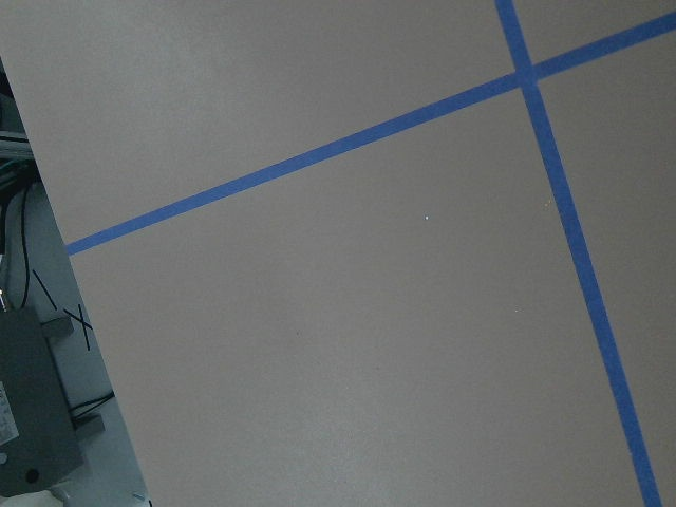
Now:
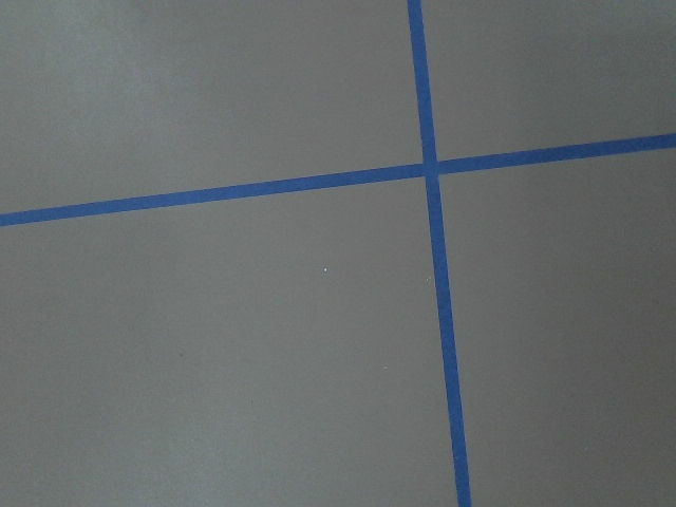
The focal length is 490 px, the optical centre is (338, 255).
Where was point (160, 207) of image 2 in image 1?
[243, 190]
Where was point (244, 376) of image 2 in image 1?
[364, 345]
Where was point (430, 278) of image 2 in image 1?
[549, 202]
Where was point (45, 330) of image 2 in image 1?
[167, 332]
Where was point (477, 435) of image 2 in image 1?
[639, 368]
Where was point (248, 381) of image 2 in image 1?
[369, 349]
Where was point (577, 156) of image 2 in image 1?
out of view
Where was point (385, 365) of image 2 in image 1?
[514, 309]
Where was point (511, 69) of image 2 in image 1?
out of view
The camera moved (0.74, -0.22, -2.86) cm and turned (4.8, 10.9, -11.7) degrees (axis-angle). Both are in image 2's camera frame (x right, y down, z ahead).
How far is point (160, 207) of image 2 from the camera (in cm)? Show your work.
Same point in image 1: (243, 190)
Lens distortion: small
With the camera's turn undone = (243, 190) rotated by (-4.8, -10.9, 11.7) degrees = (155, 200)
Disparity in y = 200 - 207 = -7 px, too small to triangulate
Depth: about 39.7 cm
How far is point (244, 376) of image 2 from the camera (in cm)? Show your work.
Same point in image 1: (364, 345)
Lens distortion: small
With the camera's turn undone = (364, 345) rotated by (-4.8, -10.9, 11.7) degrees = (247, 383)
Disparity in y = 383 - 376 = 7 px, too small to triangulate
Depth: about 39.1 cm
